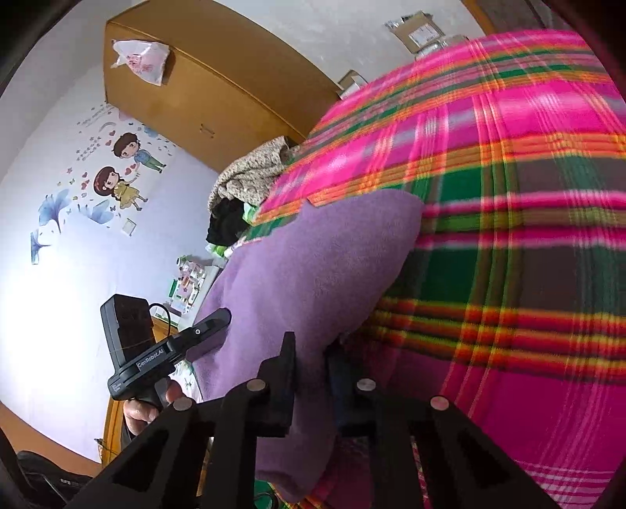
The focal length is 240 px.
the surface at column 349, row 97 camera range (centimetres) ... 48.7
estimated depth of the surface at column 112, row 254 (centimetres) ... 114.0
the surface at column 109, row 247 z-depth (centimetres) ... 112.5
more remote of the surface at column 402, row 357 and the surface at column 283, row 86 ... surface at column 283, row 86
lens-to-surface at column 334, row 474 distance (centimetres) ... 11.1
